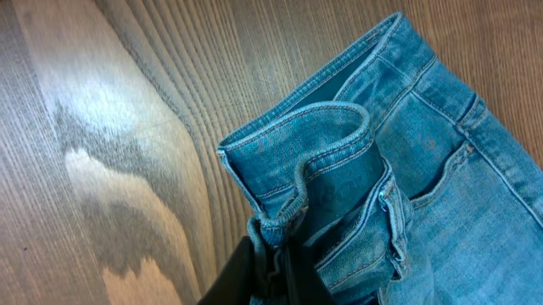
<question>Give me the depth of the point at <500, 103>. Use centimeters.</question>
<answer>20.3 centimeters</answer>
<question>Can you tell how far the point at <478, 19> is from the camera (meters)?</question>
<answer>0.196 meters</answer>
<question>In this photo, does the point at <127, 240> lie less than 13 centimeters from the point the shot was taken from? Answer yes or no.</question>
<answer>no</answer>
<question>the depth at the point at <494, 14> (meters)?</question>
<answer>0.196 meters</answer>
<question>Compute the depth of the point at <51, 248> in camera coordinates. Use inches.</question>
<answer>8.4 inches</answer>
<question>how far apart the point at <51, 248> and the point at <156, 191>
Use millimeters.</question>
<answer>96 millimeters</answer>
